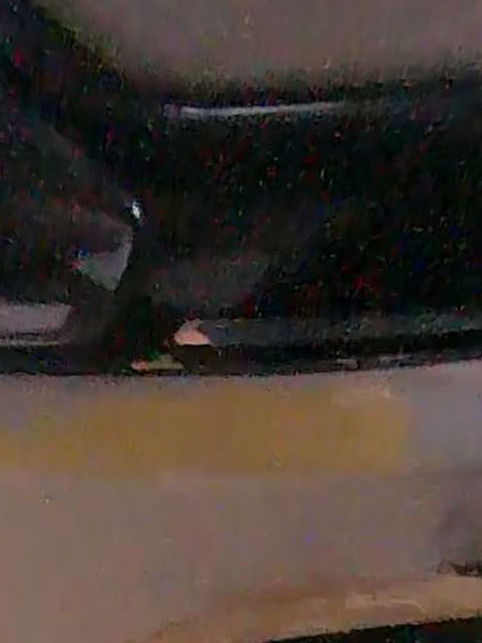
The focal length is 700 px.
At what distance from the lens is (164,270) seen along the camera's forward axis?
26.0cm

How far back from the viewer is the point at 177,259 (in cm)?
25.7

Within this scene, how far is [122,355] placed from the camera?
276mm

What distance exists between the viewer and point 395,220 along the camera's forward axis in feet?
0.82

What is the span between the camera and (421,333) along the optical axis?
0.902 ft

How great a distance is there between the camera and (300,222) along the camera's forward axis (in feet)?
0.82

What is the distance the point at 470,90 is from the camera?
222 millimetres

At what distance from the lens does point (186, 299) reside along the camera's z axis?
0.27m

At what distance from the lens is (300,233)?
0.25 metres
